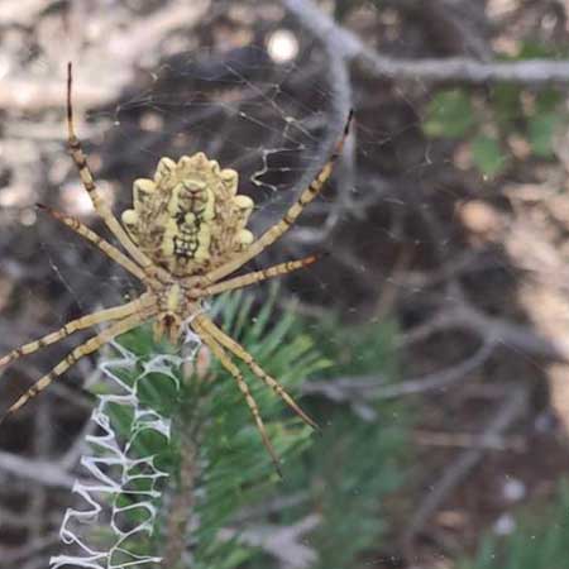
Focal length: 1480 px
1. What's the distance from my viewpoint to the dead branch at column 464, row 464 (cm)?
32.9 cm
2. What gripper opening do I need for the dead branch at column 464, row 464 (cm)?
0.4 cm
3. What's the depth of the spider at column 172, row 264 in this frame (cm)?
18.3 cm
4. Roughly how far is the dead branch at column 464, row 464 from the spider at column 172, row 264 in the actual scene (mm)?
165 mm
